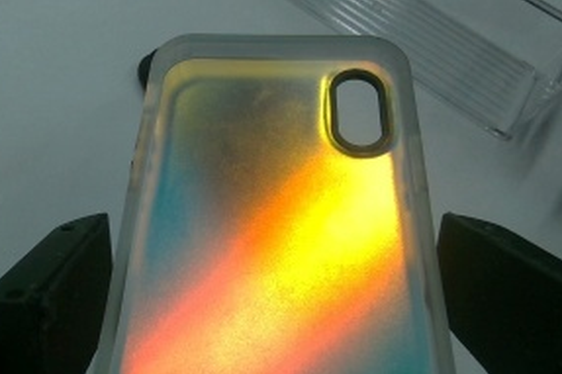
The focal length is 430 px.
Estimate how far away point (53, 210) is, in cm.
18.7
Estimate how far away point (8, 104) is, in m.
0.208
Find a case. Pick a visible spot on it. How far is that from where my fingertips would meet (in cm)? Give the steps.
Where the fingertips would meet: at (267, 240), depth ≈ 11.2 cm
Case: at (275, 194), depth ≈ 9.2 cm
Forward = object depth - fingertip depth = 9.2 - 11.2 = -2.0 cm
Right of the fingertips ≈ 0.0 cm
Down from the fingertips ≈ -1.0 cm
Straight-line distance = sqrt(forward^2 + right^2 + down^2) = sqrt((-2.0)^2 + 0.0^2 + (-1.0)^2) = 2.2 cm
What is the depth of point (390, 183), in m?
0.090
